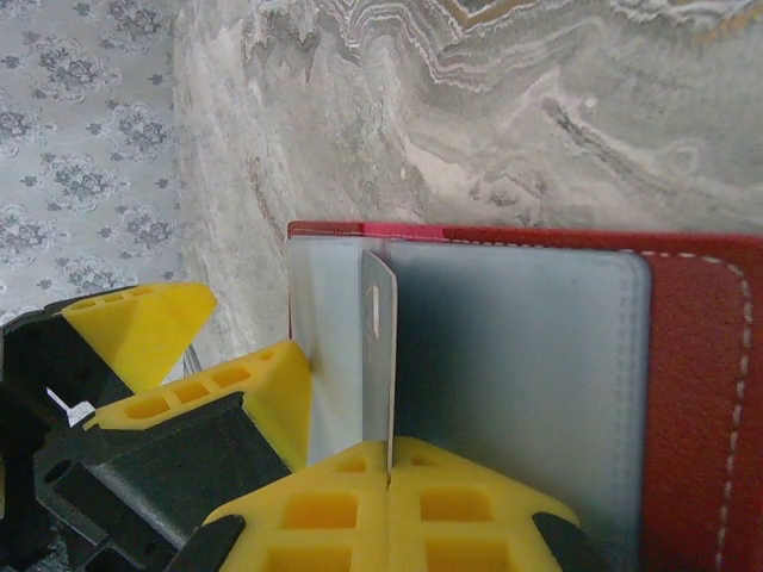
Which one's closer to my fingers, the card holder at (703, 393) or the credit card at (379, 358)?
The credit card
